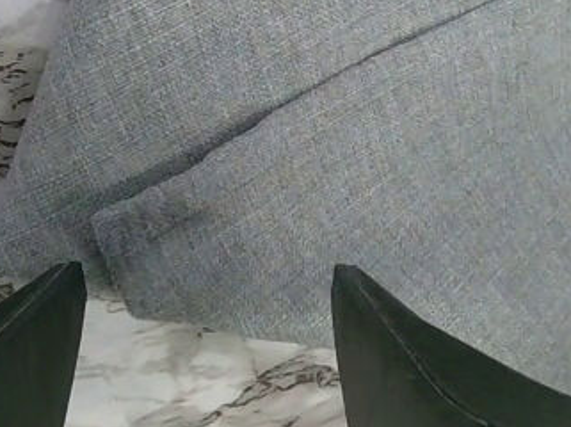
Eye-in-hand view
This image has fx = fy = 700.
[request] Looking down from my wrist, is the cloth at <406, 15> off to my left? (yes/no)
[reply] No.
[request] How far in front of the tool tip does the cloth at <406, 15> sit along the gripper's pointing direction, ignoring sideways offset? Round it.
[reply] 0.08 metres.
